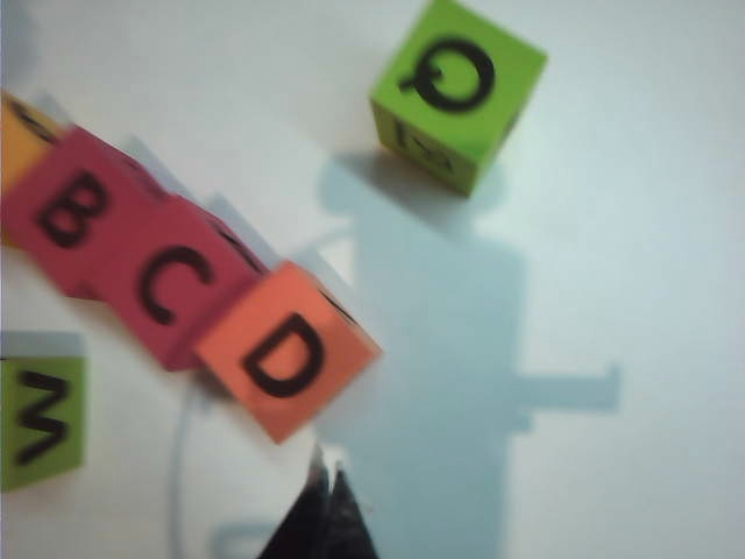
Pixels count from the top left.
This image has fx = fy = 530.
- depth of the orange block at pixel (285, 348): 20.5 cm
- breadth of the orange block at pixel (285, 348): 5.3 cm
